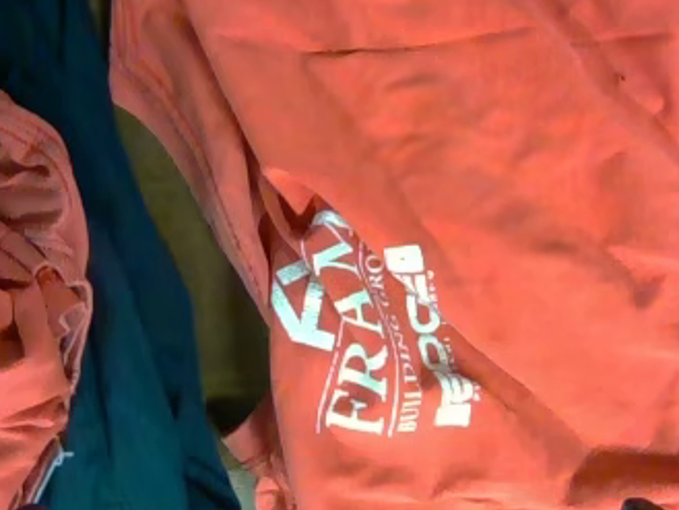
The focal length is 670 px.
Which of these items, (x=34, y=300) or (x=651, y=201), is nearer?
(x=34, y=300)

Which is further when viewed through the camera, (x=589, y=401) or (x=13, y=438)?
(x=589, y=401)

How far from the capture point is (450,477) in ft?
0.914

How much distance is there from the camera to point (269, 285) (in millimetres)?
276

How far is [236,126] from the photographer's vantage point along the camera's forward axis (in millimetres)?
292

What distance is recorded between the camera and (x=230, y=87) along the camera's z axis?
289 millimetres

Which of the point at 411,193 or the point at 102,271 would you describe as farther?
the point at 411,193

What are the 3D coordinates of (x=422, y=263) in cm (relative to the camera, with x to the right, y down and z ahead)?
(3.3, 0.4, 27.3)

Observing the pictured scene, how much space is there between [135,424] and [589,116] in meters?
0.219

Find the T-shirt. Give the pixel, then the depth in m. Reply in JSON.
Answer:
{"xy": [609, 238], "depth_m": 0.278}

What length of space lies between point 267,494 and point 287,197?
13.6 cm

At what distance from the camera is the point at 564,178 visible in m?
0.278

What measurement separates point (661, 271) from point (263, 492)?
198mm

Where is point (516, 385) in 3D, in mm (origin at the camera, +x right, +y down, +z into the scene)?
(77, 57, 287)

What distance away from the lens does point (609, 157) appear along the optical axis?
275mm

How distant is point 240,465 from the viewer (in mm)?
310

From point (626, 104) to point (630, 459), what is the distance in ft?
0.488

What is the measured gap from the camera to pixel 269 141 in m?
0.290
